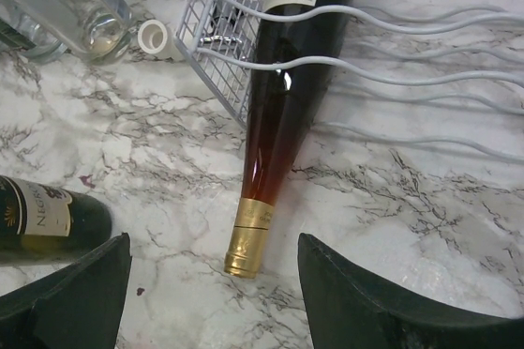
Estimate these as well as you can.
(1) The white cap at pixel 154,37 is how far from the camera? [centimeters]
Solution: Roughly 38.3 cm
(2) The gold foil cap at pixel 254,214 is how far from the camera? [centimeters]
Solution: Roughly 29.5 cm
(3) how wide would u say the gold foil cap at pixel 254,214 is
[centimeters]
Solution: Roughly 2.7 cm
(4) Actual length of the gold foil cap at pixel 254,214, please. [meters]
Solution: Roughly 0.061 m
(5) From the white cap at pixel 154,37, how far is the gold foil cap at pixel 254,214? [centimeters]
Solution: Roughly 22.3 cm
